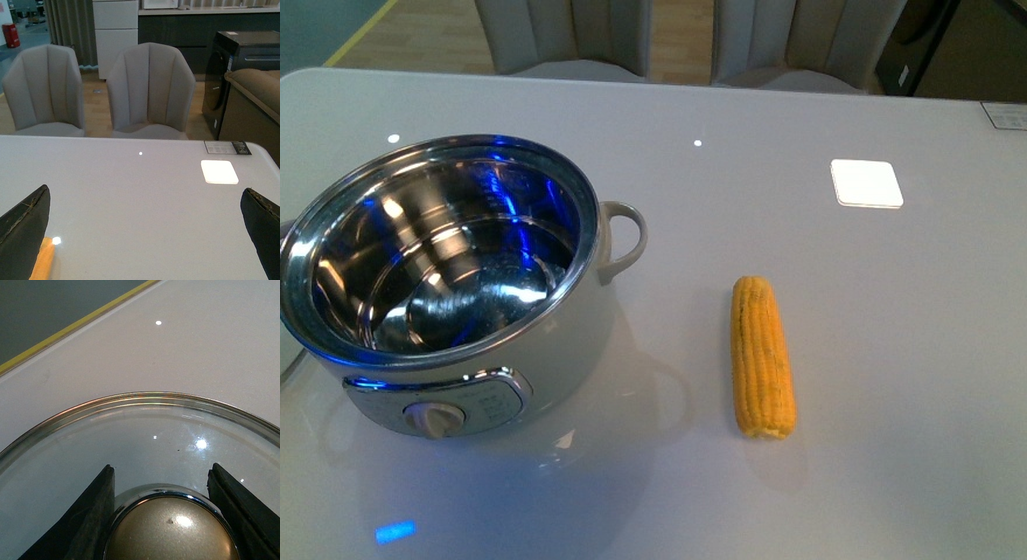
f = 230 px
How far above or below the gripper's pointing line does the corn at (43,261) sit in the in-hand camera? Use cm. No need to be exact.
Answer:
down 31
how much further does the gripper need to advance to be level with the corn at (43,261)
Use cm. No need to be exact.
Answer:
17
How far must the arm move sideways so the gripper is aligned with the corn at (43,261)? Use cm. No need to be exact.
Answer:
left 15
